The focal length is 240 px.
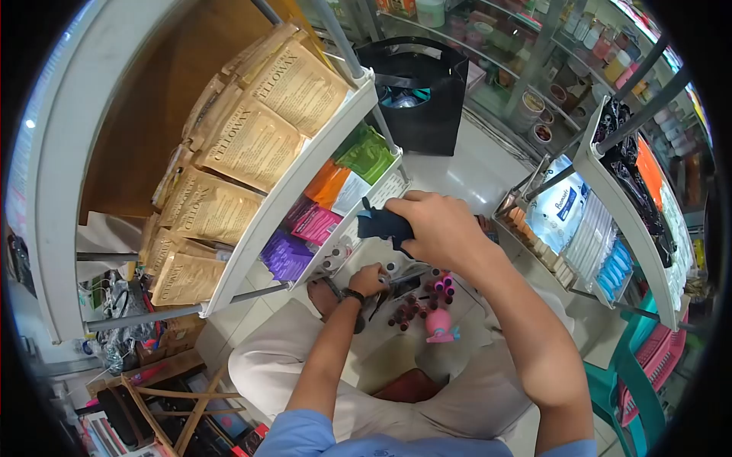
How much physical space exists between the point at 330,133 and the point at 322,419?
0.367 m

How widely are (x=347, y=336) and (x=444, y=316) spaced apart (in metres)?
0.371

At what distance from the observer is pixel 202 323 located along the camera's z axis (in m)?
0.991

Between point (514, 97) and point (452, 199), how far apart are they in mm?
590

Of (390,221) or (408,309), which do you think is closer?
(390,221)

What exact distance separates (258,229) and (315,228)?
23.9cm

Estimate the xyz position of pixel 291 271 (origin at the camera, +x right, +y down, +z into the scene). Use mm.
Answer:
(-157, 84, 478)

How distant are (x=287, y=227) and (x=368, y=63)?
44.6cm

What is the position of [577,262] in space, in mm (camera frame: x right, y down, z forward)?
(423, 61, 321)

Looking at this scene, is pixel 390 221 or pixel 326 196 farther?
pixel 326 196

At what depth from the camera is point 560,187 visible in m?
0.337

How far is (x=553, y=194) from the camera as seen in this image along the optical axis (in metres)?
0.340

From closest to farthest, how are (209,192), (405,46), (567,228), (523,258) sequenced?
(209,192) < (567,228) < (523,258) < (405,46)

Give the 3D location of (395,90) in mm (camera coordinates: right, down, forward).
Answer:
(81, -385, 549)

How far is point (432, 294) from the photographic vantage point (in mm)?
670

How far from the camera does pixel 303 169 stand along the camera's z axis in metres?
0.255

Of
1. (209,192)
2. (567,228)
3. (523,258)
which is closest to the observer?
(209,192)

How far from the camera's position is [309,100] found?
0.217 m

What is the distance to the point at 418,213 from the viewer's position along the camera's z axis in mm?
246

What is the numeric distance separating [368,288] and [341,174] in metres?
0.280

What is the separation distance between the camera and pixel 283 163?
0.800ft

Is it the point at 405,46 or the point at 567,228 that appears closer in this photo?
the point at 567,228

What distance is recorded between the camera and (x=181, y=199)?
0.204m
